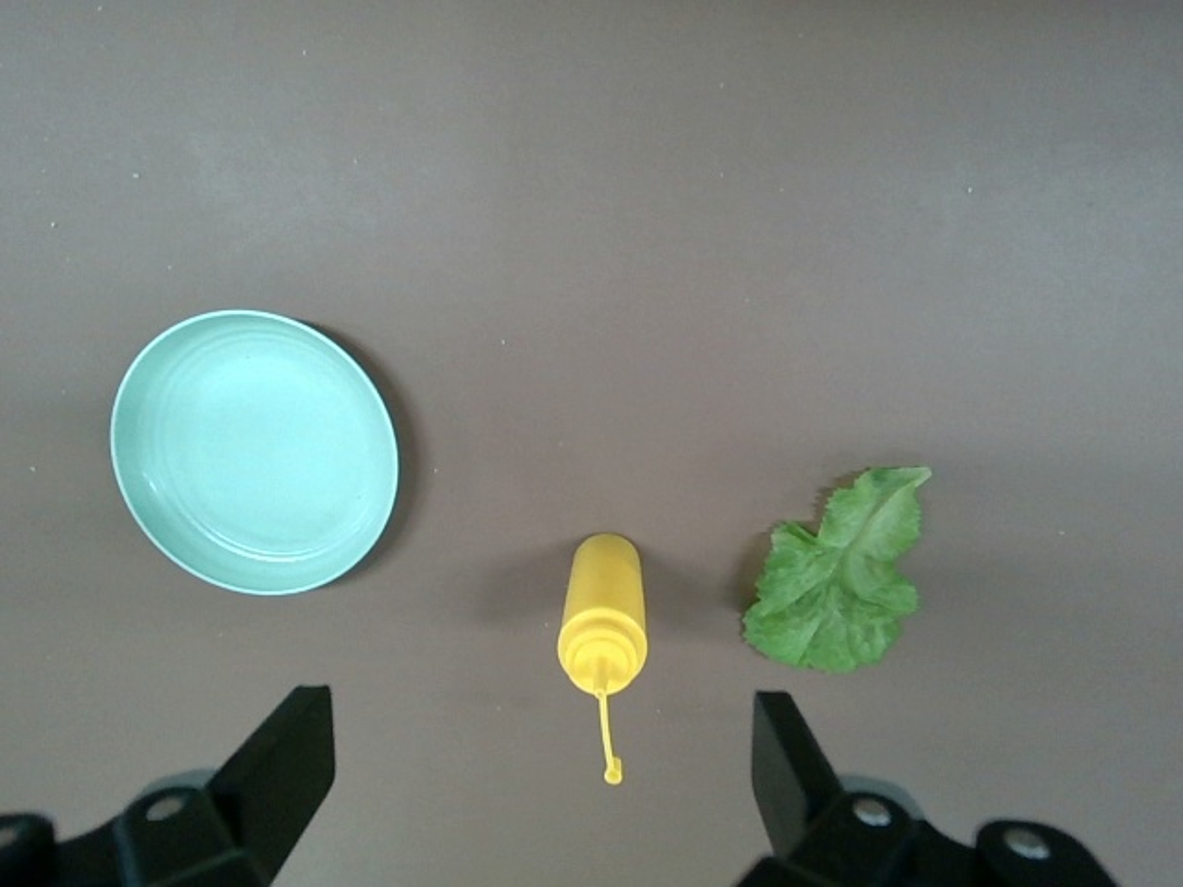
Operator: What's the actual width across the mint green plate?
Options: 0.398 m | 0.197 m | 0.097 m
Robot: 0.197 m
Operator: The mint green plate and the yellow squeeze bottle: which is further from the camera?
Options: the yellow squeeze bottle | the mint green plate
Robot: the mint green plate
